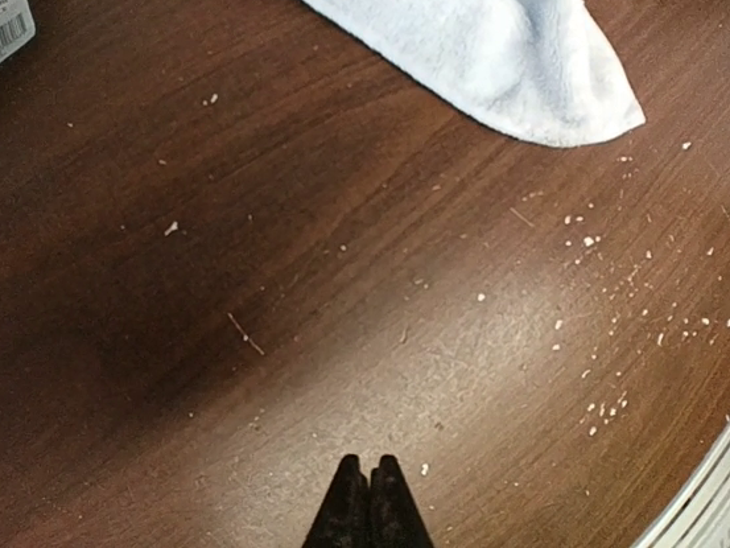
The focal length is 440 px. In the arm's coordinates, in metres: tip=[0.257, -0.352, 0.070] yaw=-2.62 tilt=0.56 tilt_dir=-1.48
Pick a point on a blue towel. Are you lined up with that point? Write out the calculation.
Blue towel: at (458, 7)
Spot straight below the gripper: (325, 405)
Error right in the image ≈ 0.049 m
Error up in the image ≈ 0.154 m
Image right, in the arm's axes = (cos(yaw), sin(yaw)) = (cos(-2.62), sin(-2.62)) = (-0.867, -0.498)
Image up, in the arm's axes = (-sin(yaw), cos(yaw)) = (0.498, -0.867)
Move = error right × image right + error up × image up = 0.049 × (-0.867, -0.498) + 0.154 × (0.498, -0.867) = (0.034, -0.158) m
Goal = tip + move = (0.257, -0.352) + (0.034, -0.158) = (0.291, -0.510) m
Length of the move = √(0.034² + (-0.158)²) = 0.162 m
Lined up (within 0.02 m)? 0.162 ≥ 0.02, so no
